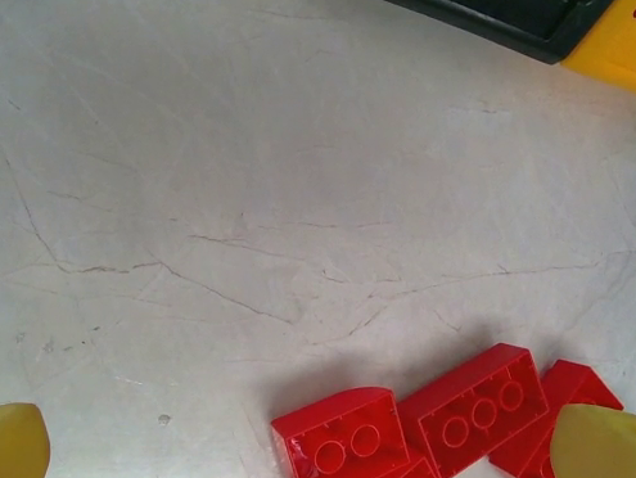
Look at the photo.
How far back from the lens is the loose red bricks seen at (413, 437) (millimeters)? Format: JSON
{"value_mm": 212}
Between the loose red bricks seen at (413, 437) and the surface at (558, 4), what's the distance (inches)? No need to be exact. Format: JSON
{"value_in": 7}
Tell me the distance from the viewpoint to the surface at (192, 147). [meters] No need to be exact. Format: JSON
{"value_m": 0.20}
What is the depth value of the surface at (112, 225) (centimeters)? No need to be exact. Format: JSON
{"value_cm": 19}
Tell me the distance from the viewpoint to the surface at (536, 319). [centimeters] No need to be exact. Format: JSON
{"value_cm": 26}
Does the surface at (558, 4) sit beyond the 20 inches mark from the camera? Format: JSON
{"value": false}
